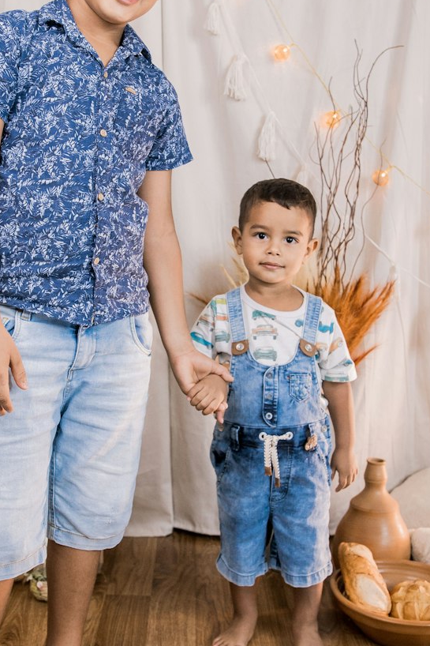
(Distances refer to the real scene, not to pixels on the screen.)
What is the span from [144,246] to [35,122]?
0.36 meters

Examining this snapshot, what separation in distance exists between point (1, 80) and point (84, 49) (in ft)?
0.52

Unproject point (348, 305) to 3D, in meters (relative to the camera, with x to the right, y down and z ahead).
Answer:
(0.36, -0.05, 2.23)

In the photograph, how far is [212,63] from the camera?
229 centimetres

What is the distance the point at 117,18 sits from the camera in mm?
1308

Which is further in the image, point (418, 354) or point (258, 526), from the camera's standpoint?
point (418, 354)

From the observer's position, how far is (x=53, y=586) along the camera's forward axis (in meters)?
1.51

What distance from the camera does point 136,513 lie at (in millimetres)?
2388

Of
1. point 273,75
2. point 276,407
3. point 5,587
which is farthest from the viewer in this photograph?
point 273,75

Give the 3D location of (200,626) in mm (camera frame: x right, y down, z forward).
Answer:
(-35, 680, 1839)

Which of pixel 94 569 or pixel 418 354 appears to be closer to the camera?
pixel 94 569

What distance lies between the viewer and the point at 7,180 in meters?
1.27

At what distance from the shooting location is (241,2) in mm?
2279

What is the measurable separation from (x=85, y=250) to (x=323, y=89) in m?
1.26

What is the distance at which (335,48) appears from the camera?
91.0 inches

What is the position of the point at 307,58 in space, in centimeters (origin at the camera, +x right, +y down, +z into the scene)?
(26, -74, 231)

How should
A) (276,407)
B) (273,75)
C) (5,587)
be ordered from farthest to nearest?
1. (273,75)
2. (276,407)
3. (5,587)

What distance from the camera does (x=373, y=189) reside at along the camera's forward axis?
7.73ft

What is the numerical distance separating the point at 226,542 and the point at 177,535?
65 centimetres

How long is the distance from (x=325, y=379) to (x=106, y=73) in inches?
32.7

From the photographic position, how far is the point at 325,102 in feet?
7.61

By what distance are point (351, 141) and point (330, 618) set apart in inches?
50.2

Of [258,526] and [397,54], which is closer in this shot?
[258,526]
